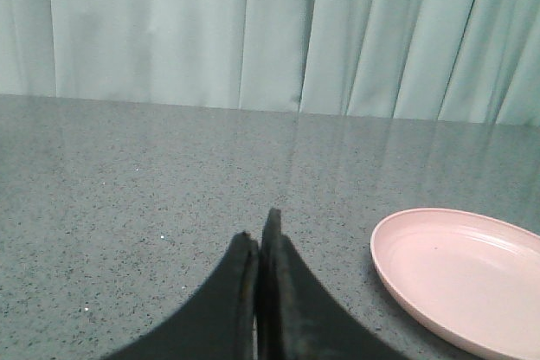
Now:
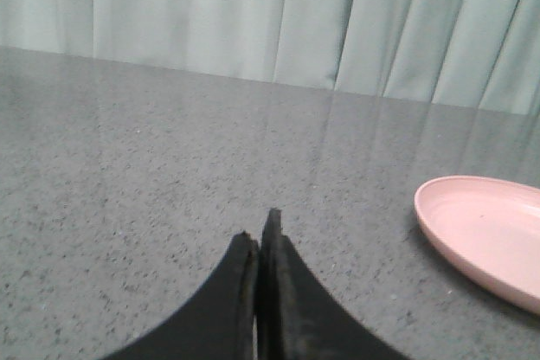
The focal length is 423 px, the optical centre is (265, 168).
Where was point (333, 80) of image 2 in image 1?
[297, 102]
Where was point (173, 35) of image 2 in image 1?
[136, 68]
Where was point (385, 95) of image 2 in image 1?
[348, 114]
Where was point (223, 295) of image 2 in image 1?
on the gripper
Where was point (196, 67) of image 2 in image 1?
[162, 98]
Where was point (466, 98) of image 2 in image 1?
[427, 109]
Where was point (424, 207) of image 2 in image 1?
[380, 247]
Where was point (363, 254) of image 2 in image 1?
hidden
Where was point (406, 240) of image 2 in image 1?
[364, 283]
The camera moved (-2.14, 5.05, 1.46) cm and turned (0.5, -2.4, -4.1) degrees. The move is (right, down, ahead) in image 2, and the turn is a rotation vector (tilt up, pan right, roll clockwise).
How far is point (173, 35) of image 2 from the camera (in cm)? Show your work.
Match in image 1: (136, 68)
Lens distortion: small
Corrected for the turn = (136, 68) rotated by (-0.5, 2.4, 4.1) degrees = (163, 65)
Parallax in y = 65 - 35 = 30 px
Pixels from centre = 65 - 168 = -103 px
Depth = (focal length · move down - pixels from centre · move ahead) / parallax = (423 · 5.05 - (-103) · 1.46) / 30 = (2136.15 - (-150.38)) / 30 = 2286.53 / 30 = 76.2 cm
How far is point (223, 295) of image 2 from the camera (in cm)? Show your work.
Match in image 1: it moves with the camera, so can't triangulate
Depth by eye ≈ 8.4 cm
